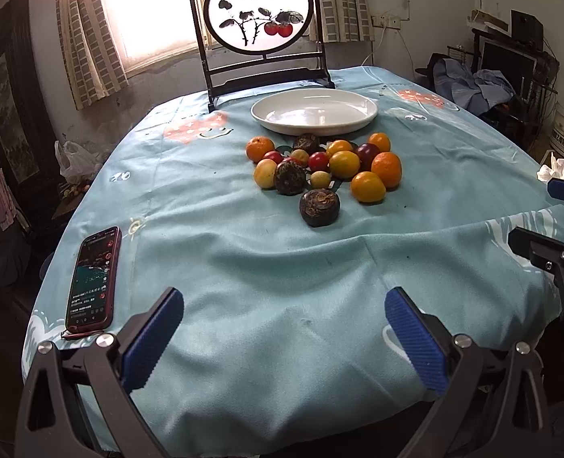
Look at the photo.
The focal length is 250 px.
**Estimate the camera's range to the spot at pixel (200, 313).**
Somewhere near 8.3 inches.

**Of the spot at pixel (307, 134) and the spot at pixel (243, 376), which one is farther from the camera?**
Probably the spot at pixel (307, 134).

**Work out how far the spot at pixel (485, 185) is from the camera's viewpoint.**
Depth: 10.6 inches.

